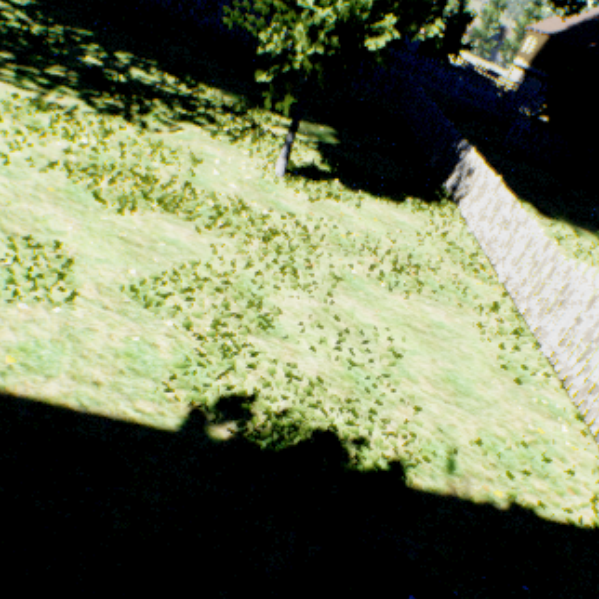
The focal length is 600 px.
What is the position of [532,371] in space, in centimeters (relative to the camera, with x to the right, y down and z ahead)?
(348, 107, 851)

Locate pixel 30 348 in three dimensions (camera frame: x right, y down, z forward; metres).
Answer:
(-2.39, 0.46, 5.55)

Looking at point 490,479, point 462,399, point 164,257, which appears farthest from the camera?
point 164,257

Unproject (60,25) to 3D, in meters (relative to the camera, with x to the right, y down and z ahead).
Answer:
(-6.04, -6.96, 16.47)

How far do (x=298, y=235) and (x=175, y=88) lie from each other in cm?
797

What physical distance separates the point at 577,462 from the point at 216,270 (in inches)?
200

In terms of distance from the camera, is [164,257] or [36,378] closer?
[36,378]

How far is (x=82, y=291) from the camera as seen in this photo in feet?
21.6

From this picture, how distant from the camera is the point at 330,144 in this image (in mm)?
16015

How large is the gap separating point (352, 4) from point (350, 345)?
5301 millimetres

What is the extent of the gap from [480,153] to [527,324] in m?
14.4

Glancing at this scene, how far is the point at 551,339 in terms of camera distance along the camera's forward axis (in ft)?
29.3

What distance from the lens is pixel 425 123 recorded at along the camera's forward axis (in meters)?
19.7

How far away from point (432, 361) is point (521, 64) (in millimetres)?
72351

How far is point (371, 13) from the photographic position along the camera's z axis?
995cm

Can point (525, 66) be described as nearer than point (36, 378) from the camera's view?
No

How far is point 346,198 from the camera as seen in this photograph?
1234 cm

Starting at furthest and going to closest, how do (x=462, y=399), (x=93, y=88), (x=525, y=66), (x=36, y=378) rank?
(x=525, y=66), (x=93, y=88), (x=462, y=399), (x=36, y=378)

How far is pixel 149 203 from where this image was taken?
29.2 ft

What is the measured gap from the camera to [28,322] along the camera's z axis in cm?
585

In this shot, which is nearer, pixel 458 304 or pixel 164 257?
pixel 164 257

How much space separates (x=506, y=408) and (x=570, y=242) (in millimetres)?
10222

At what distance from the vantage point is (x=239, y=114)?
15.8m
